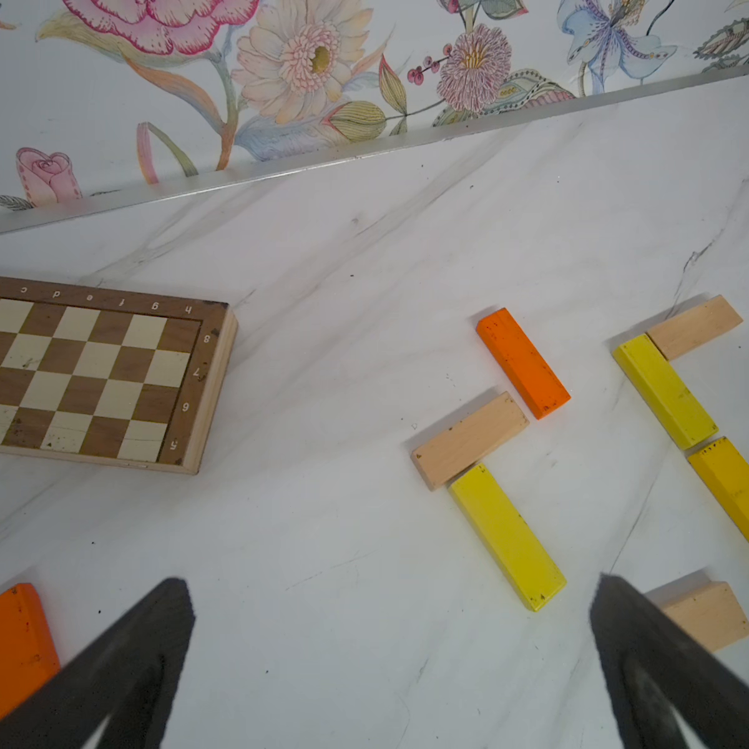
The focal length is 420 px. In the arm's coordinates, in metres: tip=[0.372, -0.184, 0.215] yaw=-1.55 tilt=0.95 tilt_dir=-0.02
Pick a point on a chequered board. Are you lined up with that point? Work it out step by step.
Chequered board: pixel (39, 369)
Going straight down, the gripper lands at: (378, 600)
Error right in the picture ≈ -0.242 m
Error up in the picture ≈ 0.135 m
Picture right, in the arm's axes = (cos(yaw), sin(yaw)) = (cos(-1.55), sin(-1.55)) = (0.021, -1.000)
Picture up, in the arm's axes = (-sin(yaw), cos(yaw)) = (1.000, 0.021)
Move = error right * picture right + error up * picture up = -0.242 * (0.021, -1.000) + 0.135 * (1.000, 0.021) = (0.130, 0.245) m
New position = tip + move = (0.372, -0.184) + (0.130, 0.245) = (0.502, 0.061) m
Length of the move = sqrt(0.130^2 + 0.245^2) = 0.277 m
Lined up (within 0.02 m)? 0.277 >= 0.02, so no
